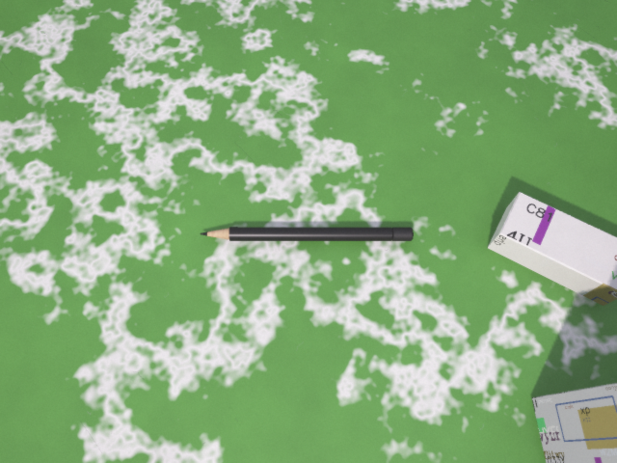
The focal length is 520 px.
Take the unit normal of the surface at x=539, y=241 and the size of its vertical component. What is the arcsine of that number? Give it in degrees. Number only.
90
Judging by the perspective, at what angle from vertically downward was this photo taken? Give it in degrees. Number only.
23
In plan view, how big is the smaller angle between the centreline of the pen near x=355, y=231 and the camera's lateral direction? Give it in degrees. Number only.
0
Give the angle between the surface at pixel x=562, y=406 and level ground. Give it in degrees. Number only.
72
